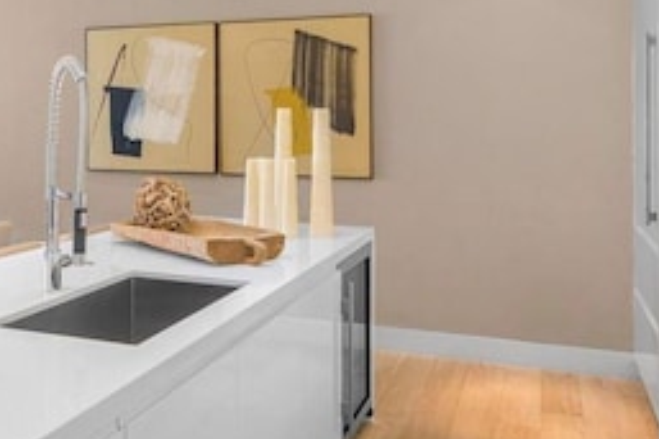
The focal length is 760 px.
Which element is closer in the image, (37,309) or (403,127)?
(37,309)

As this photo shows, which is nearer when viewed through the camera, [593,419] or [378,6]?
[593,419]

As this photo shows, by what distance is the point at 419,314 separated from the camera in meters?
4.42

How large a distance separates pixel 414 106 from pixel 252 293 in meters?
2.58

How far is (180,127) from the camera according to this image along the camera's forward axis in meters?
4.68

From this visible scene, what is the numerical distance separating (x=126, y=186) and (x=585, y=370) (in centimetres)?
288

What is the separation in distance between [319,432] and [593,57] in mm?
2487

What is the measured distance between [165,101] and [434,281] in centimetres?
196

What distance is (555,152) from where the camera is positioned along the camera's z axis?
4123 mm

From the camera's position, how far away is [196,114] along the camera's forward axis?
4631 mm

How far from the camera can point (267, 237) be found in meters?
2.37

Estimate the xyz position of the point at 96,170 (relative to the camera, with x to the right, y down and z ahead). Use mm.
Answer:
(-1574, -331, 4937)

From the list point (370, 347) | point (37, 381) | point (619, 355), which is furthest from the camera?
point (619, 355)

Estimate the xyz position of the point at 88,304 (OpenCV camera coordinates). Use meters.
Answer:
(-0.65, 0.22, 2.00)

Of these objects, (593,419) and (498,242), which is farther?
(498,242)

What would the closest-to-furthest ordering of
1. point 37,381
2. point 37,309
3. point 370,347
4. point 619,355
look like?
point 37,381, point 37,309, point 370,347, point 619,355

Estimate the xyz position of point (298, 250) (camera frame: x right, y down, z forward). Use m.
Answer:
(-0.12, 0.10, 2.62)

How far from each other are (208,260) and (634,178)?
250 cm

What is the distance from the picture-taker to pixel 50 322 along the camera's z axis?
1.81 meters

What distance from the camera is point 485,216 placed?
426 centimetres

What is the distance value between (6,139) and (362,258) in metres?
3.24

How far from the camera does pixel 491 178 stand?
167 inches

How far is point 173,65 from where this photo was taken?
15.3ft
